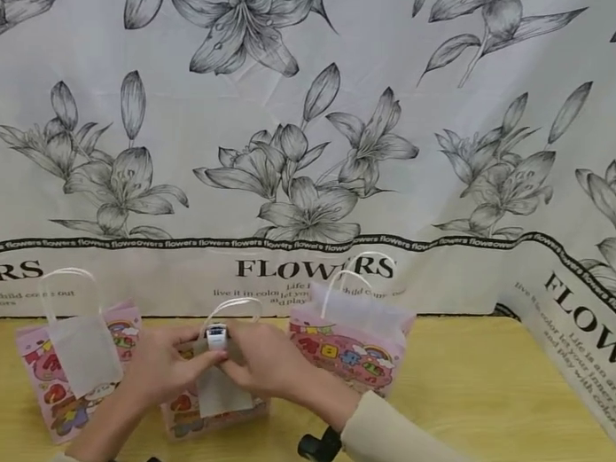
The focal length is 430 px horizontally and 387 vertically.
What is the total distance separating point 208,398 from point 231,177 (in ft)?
1.099

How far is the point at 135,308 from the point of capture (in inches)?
21.67

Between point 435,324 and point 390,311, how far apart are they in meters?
0.308

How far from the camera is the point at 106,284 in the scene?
0.726m

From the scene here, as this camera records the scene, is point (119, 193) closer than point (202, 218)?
Yes

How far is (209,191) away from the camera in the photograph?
0.630m

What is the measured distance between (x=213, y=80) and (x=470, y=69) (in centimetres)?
34.2

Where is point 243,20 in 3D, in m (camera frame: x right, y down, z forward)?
(-0.075, -0.276, 0.482)

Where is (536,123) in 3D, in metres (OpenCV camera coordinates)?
(0.319, -0.169, 0.635)

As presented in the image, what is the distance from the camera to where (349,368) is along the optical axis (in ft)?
1.923

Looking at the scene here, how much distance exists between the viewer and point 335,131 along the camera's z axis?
0.586m

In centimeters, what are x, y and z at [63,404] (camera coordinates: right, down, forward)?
(-32.2, 25.4, 54.8)

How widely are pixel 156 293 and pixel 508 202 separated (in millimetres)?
615

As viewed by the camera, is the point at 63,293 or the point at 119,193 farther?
the point at 63,293

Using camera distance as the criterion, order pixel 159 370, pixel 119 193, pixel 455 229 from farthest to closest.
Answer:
1. pixel 455 229
2. pixel 119 193
3. pixel 159 370

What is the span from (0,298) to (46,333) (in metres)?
0.277

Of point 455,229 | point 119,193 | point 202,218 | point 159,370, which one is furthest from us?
point 455,229

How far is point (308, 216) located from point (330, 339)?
21.0 centimetres

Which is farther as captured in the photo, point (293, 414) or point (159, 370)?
point (293, 414)

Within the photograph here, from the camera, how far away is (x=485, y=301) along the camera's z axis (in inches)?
34.48

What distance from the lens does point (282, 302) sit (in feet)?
2.584

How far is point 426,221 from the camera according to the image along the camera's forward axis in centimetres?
71.0

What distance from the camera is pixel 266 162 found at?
0.611 metres
